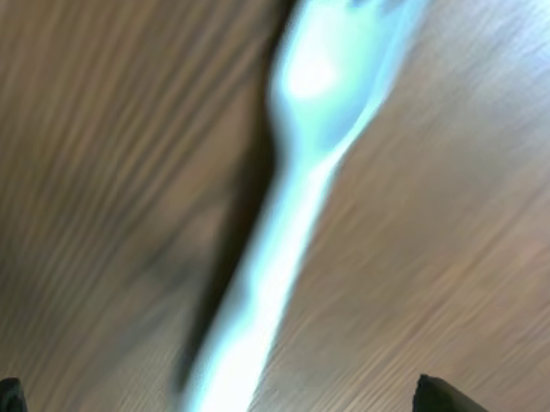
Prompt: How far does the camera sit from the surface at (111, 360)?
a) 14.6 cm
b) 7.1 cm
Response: a

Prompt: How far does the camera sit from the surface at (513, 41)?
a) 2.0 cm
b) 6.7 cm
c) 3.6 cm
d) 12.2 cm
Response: d

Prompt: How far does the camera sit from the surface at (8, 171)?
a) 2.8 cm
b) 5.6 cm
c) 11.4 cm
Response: c

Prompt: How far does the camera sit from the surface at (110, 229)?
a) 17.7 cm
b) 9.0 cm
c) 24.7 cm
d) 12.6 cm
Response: d

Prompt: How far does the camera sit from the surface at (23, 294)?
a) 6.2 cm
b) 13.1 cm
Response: b

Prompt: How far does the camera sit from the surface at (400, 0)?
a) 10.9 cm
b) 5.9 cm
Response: a

